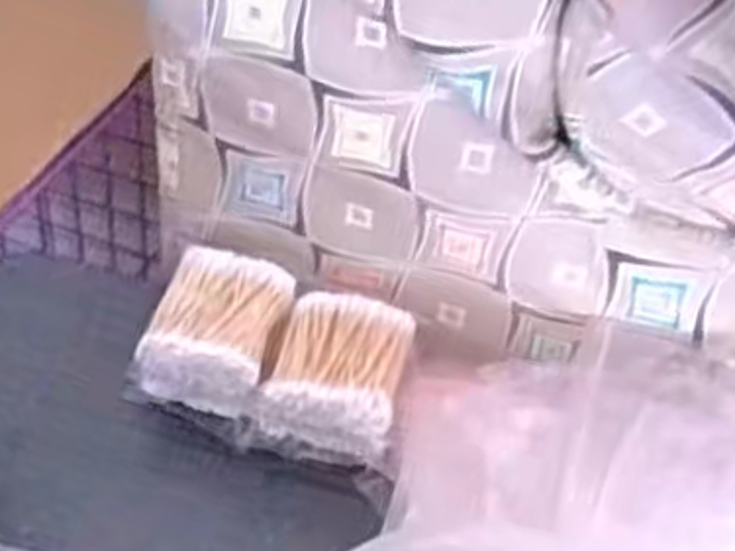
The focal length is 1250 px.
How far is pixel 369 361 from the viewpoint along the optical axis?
0.607m

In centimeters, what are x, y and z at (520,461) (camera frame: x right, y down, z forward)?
(6.8, 8.5, 57.4)

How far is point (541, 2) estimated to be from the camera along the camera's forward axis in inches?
19.92

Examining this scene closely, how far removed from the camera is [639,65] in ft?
1.705

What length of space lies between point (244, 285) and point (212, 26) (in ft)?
0.427

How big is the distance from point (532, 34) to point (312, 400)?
0.192 meters

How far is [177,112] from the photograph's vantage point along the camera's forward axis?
614 millimetres

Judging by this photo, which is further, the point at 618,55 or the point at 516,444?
the point at 516,444

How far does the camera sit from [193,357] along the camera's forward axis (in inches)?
23.29

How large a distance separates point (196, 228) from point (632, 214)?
0.220 meters

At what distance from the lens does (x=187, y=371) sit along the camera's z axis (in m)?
0.595

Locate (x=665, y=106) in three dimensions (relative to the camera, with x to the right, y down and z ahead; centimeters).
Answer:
(12.0, -6.8, 53.2)

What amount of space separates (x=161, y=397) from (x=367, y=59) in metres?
0.200

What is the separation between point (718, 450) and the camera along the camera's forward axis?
56.7 centimetres

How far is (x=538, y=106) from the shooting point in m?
0.553

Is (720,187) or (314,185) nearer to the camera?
(720,187)

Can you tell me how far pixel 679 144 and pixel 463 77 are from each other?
0.310 ft

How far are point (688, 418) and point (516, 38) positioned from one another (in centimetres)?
19.1

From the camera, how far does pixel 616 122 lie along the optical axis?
0.546 m

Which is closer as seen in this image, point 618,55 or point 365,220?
point 618,55

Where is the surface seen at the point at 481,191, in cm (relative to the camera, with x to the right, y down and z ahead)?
(5.1, -3.8, 58.6)
